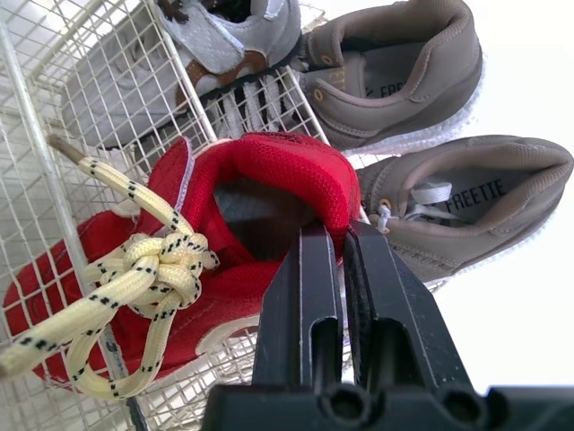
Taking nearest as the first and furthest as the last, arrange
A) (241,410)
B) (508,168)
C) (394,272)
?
(241,410)
(394,272)
(508,168)

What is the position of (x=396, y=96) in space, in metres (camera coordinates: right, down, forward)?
(0.064, -0.068, 0.205)

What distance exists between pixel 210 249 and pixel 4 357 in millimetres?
57

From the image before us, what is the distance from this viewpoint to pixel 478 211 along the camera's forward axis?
196 millimetres

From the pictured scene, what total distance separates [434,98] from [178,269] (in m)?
0.191

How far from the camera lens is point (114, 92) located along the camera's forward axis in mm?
211

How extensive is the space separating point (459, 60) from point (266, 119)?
4.77 inches

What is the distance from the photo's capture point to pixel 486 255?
0.689 ft

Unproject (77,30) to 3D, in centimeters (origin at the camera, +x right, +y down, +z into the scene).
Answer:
(-13.0, -11.2, 21.4)

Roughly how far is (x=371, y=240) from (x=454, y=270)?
6.11 inches

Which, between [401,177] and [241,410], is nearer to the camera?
[241,410]

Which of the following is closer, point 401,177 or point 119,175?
point 119,175

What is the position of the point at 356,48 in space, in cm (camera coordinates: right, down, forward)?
(4.2, -10.1, 21.5)

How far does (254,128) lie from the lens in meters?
0.237

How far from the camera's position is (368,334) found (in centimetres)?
6.3

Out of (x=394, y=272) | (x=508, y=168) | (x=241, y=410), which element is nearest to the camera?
(x=241, y=410)

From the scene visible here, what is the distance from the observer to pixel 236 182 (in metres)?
0.115

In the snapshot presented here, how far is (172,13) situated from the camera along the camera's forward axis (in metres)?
0.175

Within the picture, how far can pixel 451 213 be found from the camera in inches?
7.92

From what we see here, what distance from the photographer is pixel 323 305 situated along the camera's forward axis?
6.4cm

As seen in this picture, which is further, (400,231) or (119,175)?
(400,231)

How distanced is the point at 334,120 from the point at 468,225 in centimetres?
10.0

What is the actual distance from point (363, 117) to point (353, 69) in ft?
0.097
